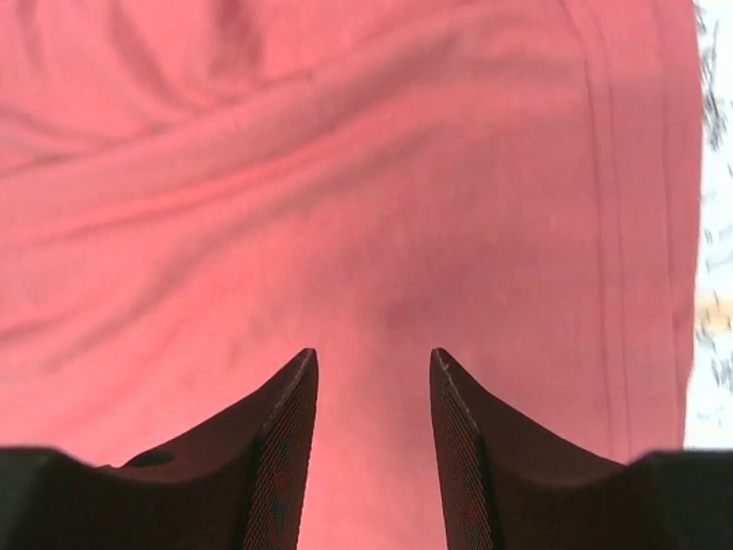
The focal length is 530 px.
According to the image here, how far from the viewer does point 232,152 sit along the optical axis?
0.205 meters

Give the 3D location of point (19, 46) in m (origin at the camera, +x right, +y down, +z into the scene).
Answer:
(-0.141, -0.092, 0.220)

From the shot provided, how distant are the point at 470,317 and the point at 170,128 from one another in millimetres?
137

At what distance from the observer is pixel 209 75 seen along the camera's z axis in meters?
0.201

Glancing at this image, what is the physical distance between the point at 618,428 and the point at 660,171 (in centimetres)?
9.1

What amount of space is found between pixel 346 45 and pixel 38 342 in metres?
0.197

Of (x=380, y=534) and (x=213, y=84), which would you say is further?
(x=380, y=534)

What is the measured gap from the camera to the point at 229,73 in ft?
0.651

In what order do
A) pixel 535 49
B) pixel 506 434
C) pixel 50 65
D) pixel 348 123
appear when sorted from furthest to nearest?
pixel 50 65 → pixel 348 123 → pixel 535 49 → pixel 506 434

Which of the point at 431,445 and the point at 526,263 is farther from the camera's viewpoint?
the point at 431,445

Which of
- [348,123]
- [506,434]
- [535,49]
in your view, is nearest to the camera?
[506,434]

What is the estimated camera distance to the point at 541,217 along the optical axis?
0.591 feet

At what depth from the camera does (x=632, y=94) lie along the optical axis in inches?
6.49

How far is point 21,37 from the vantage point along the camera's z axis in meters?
0.219

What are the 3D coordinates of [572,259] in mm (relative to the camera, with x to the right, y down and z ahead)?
(70, -5, 181)

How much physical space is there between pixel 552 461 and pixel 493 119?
13.2 centimetres

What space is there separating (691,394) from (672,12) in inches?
4.86

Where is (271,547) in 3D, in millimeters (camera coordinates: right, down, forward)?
(-15, 44, 85)

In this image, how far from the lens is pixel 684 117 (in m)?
0.162

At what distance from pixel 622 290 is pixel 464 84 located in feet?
0.287

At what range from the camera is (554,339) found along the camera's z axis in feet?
0.616

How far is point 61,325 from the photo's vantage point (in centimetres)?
24.6

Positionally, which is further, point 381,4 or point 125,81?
point 125,81
